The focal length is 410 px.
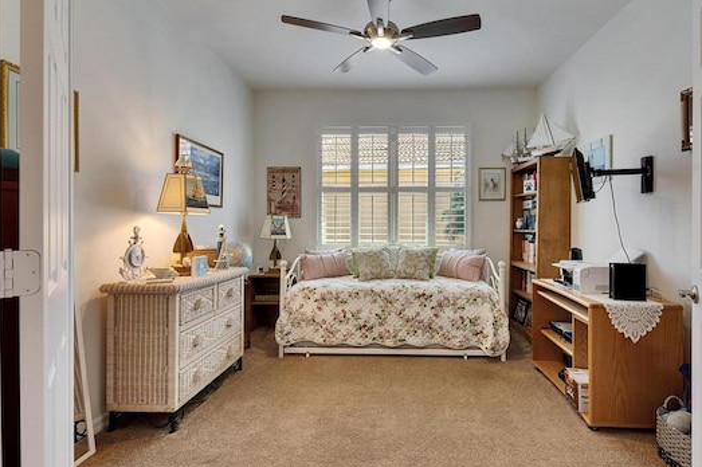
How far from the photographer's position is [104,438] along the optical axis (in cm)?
233

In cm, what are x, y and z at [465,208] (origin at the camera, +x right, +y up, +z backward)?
(133, 29, -462)

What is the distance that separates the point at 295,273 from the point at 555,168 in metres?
2.71

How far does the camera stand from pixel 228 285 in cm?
294

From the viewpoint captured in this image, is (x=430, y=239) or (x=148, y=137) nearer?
(x=148, y=137)

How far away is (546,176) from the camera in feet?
11.2

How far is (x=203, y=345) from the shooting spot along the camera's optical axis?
2.62 metres

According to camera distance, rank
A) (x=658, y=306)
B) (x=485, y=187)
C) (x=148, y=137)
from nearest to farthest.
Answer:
1. (x=658, y=306)
2. (x=148, y=137)
3. (x=485, y=187)

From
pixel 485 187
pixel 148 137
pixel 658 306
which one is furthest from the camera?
pixel 485 187

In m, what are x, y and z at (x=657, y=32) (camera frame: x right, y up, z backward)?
(1.89, 1.24, -2.33)

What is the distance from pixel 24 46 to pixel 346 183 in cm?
401

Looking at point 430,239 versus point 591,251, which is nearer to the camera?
point 591,251

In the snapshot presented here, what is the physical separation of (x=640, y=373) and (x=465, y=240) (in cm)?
256

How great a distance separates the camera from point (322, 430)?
2.34m

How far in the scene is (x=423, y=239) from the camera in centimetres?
468

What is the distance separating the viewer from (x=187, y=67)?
328 cm

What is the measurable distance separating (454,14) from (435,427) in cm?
277

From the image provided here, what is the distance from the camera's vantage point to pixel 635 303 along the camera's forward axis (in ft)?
7.14

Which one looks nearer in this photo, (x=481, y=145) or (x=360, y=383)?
(x=360, y=383)

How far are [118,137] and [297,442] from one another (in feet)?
6.61

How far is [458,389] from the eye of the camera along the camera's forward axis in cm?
283

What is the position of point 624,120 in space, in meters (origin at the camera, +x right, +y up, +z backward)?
(1.93, 0.80, -2.69)

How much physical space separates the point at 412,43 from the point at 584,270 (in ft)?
7.46
